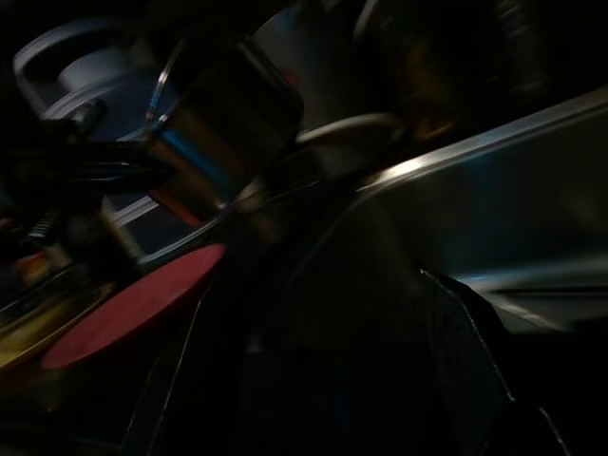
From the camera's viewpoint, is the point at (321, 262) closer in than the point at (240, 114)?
No
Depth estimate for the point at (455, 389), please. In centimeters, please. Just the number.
8.5
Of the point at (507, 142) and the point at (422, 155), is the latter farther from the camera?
Yes
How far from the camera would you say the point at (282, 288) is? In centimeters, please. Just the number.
39.9
